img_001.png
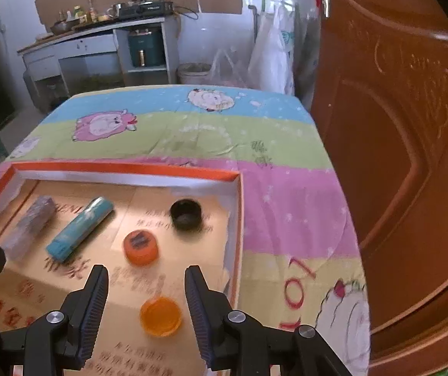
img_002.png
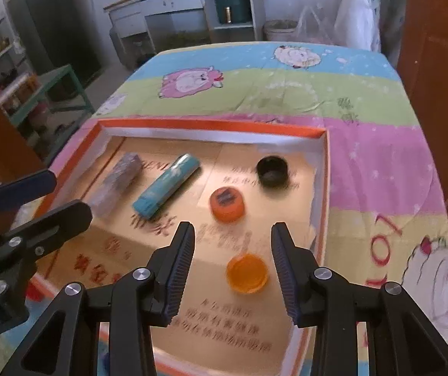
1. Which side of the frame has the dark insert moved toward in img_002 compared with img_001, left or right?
right
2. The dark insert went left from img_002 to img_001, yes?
yes
